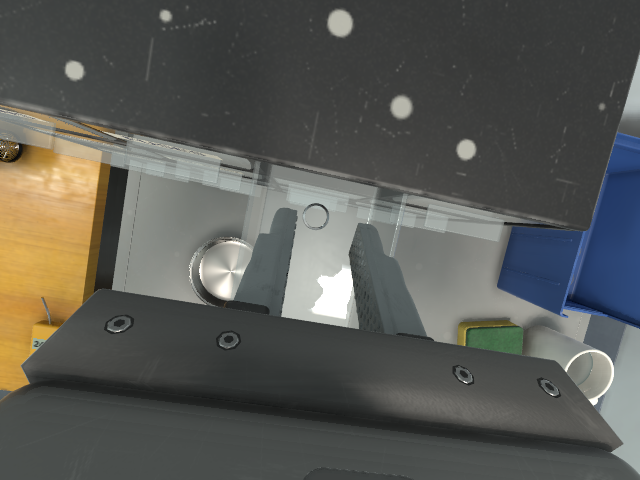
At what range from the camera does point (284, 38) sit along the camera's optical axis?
14.1cm

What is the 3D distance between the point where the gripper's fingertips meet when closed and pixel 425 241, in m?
0.361

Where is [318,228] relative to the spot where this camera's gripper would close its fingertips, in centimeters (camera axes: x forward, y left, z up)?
(6.7, 0.3, 0.5)

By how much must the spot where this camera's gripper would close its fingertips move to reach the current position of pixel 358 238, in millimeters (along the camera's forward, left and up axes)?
(-11, -17, -3)

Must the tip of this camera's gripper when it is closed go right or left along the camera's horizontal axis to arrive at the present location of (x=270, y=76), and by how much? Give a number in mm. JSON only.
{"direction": "left", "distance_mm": 27}

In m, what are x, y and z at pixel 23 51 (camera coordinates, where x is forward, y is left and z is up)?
(0.132, 0.137, 0.087)

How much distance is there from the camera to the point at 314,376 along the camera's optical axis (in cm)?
5.5

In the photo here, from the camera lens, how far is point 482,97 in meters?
0.152

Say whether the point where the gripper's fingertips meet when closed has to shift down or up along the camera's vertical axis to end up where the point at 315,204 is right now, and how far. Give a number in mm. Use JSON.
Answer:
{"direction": "up", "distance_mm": 23}

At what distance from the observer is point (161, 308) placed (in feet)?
0.198

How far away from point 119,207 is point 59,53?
797mm

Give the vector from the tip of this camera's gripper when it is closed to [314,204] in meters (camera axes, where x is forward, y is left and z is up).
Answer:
(0.065, 0.006, 0.023)

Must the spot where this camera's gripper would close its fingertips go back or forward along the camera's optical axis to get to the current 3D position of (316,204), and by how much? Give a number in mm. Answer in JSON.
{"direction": "forward", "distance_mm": 65}

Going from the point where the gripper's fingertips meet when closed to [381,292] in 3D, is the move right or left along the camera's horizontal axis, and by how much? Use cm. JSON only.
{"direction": "right", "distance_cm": 2.0}

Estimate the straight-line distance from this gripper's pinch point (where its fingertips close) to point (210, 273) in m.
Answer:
0.333

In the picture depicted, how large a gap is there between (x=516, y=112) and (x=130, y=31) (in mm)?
198

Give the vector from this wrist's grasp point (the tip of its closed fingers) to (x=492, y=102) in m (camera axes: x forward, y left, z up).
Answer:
(0.000, -0.090, 0.069)

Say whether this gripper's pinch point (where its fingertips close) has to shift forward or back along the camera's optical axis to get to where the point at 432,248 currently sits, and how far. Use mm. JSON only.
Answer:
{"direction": "forward", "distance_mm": 320}

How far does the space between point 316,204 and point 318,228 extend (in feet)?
0.060

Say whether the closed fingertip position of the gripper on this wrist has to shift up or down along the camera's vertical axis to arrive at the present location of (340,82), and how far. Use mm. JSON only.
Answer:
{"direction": "up", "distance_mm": 76}
